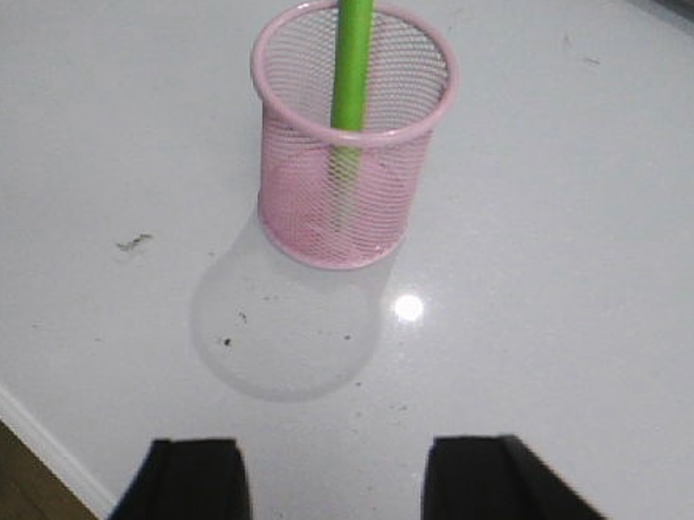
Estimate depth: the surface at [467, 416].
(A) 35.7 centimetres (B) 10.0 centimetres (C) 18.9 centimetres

A

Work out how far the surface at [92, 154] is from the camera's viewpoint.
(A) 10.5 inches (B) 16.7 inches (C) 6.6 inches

B

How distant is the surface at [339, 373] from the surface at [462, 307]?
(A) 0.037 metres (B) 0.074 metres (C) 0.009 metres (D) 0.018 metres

B

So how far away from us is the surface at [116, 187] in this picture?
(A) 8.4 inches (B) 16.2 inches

B

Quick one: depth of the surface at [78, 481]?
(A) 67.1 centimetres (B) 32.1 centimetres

B

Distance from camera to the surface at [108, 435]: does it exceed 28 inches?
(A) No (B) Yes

A

